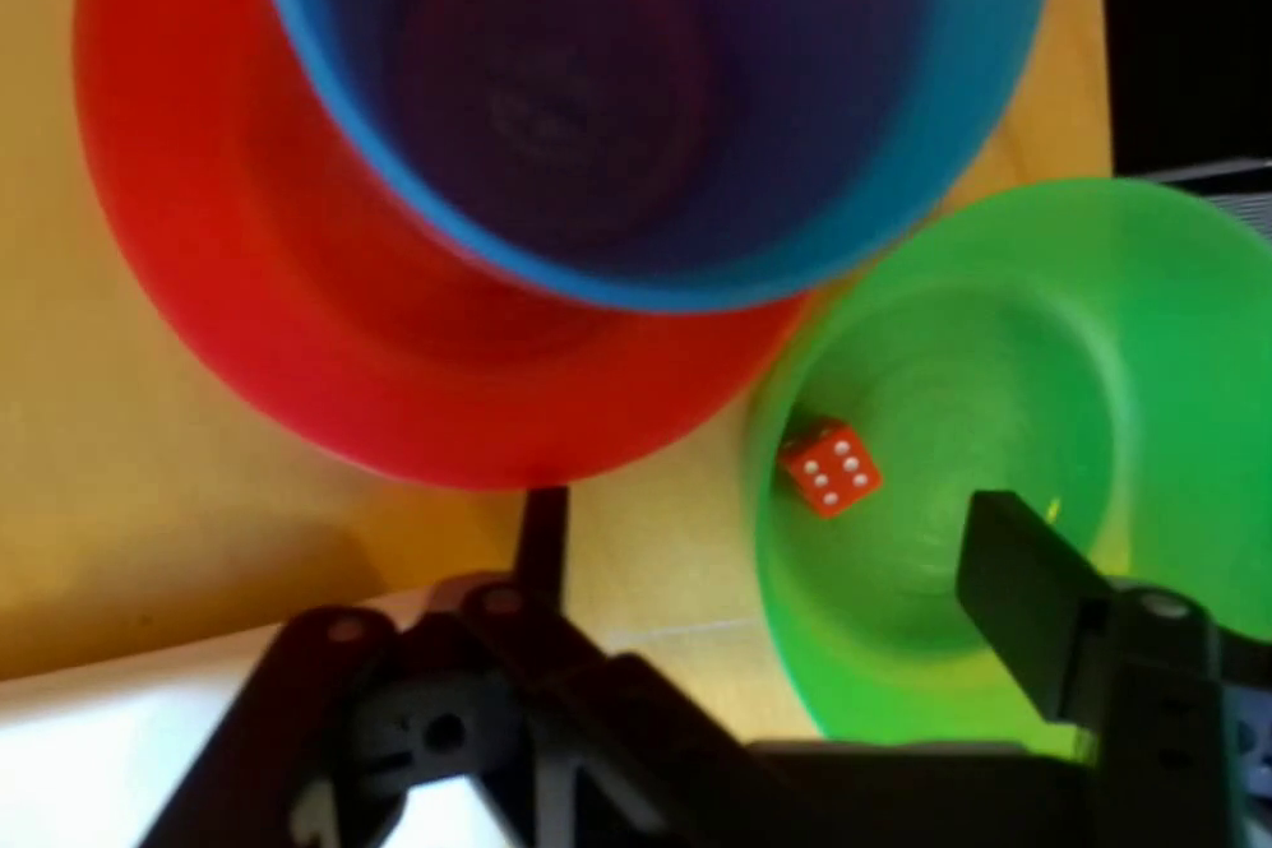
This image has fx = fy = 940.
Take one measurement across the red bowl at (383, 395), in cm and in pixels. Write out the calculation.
Physical size ≈ 10.2 cm
Opposite edges: (75, 82), (672, 441)
Size in pixels = √((672 - 75)² + (441 - 82)²) = 697 px
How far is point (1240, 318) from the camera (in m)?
0.188
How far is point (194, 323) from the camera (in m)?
0.144
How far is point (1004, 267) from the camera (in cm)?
20.3
